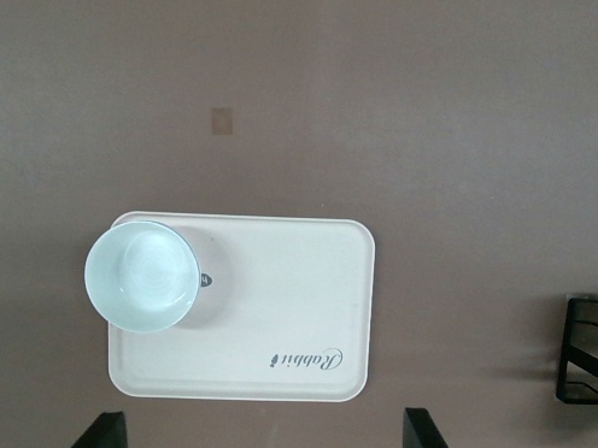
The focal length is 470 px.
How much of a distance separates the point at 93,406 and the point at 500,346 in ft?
1.655

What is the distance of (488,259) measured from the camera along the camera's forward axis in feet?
1.842

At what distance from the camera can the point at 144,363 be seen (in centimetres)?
55.3

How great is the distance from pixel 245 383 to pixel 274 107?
1.079 ft

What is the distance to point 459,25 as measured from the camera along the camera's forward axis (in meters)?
0.541

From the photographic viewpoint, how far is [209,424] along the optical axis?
0.562 metres

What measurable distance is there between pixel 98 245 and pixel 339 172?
27.6 centimetres

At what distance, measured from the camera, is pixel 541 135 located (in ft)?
1.815

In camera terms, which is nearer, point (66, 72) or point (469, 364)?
point (66, 72)

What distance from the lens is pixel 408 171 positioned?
55.0 cm

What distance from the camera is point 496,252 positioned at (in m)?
0.561

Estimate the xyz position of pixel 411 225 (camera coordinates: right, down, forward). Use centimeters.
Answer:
(13.3, 0.3, 55.5)

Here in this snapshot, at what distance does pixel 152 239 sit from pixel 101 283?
7.2 cm

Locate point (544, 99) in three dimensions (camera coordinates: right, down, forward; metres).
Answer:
(0.287, -0.146, 0.550)

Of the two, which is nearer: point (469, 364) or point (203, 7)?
point (203, 7)

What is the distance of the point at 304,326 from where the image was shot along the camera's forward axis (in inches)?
21.93

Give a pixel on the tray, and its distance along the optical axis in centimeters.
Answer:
(269,310), 55.4 centimeters
